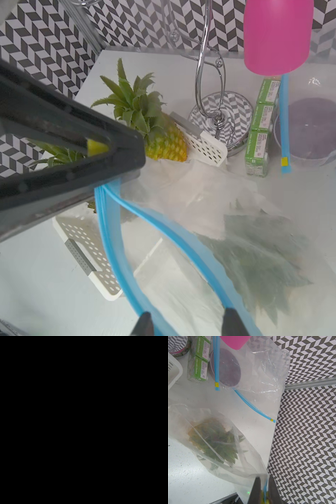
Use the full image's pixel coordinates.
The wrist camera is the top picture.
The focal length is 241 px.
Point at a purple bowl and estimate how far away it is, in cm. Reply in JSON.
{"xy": [312, 128], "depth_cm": 38.6}
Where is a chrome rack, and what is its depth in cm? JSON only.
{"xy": [219, 117], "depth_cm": 48.2}
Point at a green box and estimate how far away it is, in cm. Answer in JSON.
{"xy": [260, 128], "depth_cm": 41.1}
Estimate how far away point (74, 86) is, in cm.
75.3
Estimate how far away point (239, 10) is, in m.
0.501
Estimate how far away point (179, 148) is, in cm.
43.1
